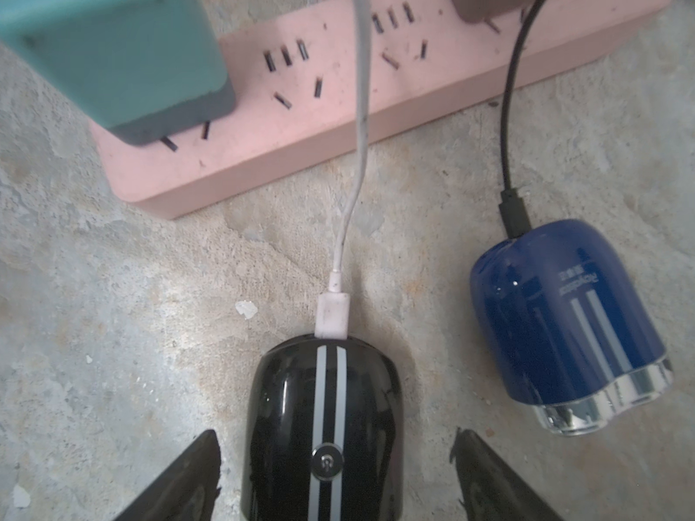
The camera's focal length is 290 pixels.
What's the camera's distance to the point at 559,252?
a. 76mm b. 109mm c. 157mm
b
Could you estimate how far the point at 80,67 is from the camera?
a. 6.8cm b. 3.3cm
a
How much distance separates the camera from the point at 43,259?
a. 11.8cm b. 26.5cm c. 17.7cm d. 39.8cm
a
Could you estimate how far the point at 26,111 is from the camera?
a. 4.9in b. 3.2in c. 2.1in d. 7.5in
a
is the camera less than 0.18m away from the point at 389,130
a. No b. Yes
b
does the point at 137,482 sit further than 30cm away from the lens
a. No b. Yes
a
